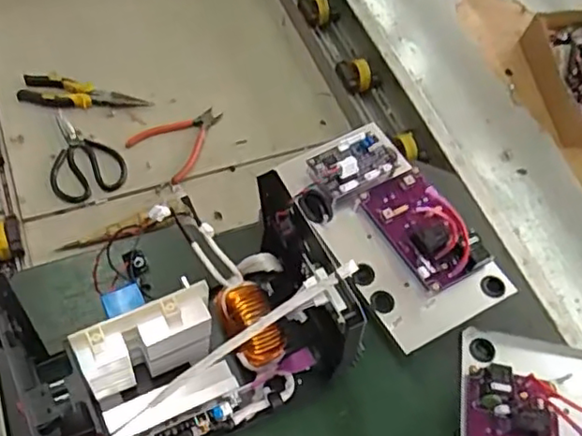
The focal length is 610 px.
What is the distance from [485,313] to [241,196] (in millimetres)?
367

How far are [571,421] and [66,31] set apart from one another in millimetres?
936

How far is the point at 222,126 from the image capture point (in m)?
0.924

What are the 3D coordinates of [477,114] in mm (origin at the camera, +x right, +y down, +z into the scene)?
(254, -142, 906)

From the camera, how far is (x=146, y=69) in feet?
3.522

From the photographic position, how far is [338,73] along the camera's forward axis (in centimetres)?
96.8

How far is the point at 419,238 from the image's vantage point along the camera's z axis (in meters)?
0.680

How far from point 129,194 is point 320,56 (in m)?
0.386

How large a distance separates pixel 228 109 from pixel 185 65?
181mm

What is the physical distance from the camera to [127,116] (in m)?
0.906

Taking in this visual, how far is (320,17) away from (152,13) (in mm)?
295

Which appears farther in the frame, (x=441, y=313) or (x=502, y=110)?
(x=502, y=110)

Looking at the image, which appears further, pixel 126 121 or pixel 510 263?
pixel 126 121

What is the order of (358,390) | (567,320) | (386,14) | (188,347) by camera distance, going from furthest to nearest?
(386,14) > (567,320) > (358,390) > (188,347)

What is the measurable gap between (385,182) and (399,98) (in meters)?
0.252

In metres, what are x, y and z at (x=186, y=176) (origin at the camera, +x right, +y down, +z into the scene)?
(-0.151, -0.060, 0.864)

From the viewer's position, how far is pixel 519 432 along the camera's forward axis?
589 millimetres

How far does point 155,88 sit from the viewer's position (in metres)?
1.074

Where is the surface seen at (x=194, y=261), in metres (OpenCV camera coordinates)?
(-0.111, 0.050, 0.688)

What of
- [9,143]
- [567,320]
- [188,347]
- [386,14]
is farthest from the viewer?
[386,14]

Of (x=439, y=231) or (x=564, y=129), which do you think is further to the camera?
(x=564, y=129)

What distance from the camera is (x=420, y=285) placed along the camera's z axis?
680 millimetres

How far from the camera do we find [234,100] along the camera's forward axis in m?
0.950
